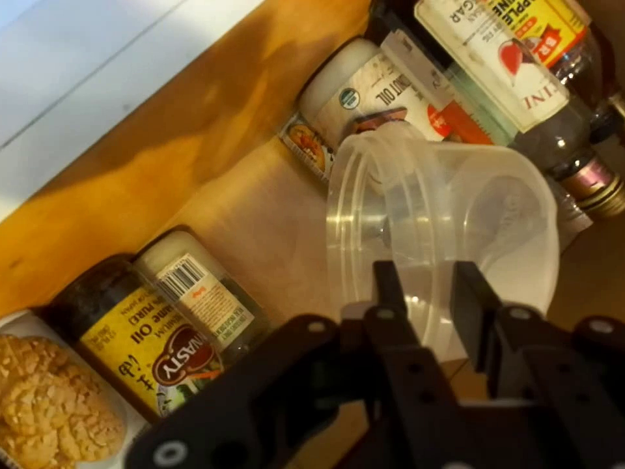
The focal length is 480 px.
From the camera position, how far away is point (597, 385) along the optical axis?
0.294ft

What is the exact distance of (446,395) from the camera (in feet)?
0.290

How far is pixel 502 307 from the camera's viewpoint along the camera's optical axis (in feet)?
0.418

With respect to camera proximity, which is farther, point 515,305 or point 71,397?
point 71,397

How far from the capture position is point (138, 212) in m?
0.289

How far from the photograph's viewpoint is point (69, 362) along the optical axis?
10.21 inches

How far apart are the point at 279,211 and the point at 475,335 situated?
0.334 m

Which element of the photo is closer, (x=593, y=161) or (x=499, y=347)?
(x=499, y=347)

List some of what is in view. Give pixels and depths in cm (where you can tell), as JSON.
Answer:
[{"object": "jar", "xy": [375, 91], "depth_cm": 33.2}, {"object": "clear bowl", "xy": [448, 227]}]

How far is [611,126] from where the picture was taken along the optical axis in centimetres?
36.1

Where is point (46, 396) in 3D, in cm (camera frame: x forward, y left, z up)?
(24.2, 13.1, -8.0)

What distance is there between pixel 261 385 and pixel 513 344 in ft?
0.187

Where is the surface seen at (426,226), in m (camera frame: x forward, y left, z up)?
(0.169, -0.041, 0.003)

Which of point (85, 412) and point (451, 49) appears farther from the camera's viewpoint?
point (451, 49)

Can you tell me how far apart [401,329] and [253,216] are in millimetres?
345

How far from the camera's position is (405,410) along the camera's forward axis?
84mm

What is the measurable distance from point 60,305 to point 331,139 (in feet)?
0.696

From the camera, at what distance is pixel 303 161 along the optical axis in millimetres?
463
